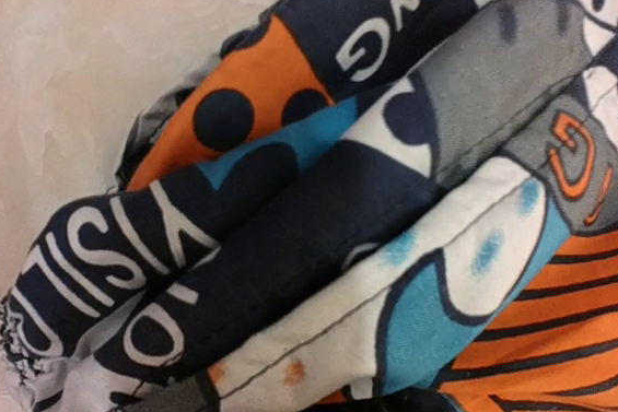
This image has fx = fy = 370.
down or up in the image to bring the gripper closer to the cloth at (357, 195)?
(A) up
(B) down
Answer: (A)
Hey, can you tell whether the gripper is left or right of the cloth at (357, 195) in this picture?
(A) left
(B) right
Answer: (A)
